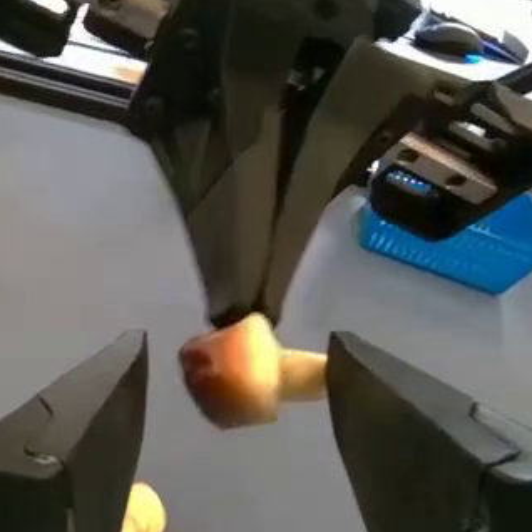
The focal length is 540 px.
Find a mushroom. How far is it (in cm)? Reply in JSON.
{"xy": [233, 372], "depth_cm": 10.1}
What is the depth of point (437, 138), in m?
0.17
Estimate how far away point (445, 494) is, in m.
0.06
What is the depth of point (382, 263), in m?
0.46
